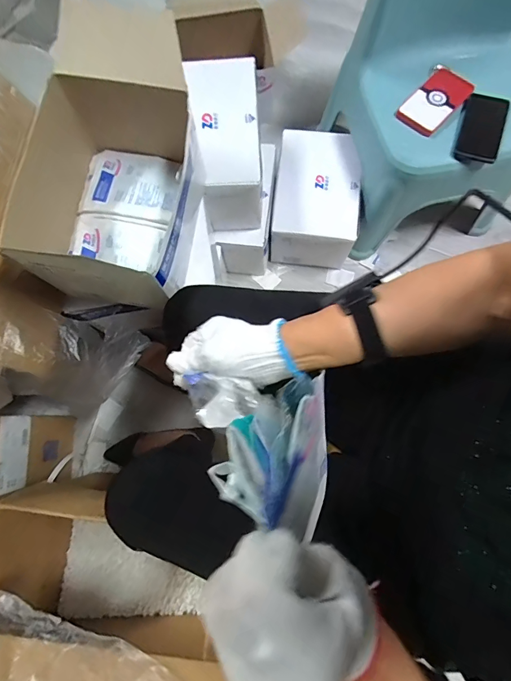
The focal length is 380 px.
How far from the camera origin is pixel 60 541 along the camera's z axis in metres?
0.826

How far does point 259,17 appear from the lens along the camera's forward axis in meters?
0.980

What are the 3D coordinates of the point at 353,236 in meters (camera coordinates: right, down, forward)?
(0.226, -0.239, 0.875)

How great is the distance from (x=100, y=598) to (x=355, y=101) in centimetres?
124.6

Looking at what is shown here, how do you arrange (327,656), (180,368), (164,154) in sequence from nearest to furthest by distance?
(327,656), (180,368), (164,154)

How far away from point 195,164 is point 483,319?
0.534 meters

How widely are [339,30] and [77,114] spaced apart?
1.101 m

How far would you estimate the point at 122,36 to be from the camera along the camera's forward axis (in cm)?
49.3

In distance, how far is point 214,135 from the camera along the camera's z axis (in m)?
0.726

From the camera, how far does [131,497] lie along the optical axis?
46.8 cm

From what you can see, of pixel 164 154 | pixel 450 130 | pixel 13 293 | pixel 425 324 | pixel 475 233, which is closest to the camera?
pixel 425 324

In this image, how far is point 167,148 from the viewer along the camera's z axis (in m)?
0.646

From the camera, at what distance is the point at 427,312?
0.342m

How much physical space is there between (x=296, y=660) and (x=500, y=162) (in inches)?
35.57

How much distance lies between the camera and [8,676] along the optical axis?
0.462 meters

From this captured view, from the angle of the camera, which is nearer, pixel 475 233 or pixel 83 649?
pixel 83 649

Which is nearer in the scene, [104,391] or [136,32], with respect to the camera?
[136,32]

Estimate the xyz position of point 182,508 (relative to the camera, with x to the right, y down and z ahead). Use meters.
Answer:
(-0.091, 0.210, 0.477)

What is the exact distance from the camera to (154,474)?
48.5 centimetres

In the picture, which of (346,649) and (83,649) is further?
(83,649)

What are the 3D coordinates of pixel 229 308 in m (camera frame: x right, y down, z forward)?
(-0.037, -0.047, 0.556)

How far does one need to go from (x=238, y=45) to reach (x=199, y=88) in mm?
400

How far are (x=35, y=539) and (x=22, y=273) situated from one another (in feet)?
1.866
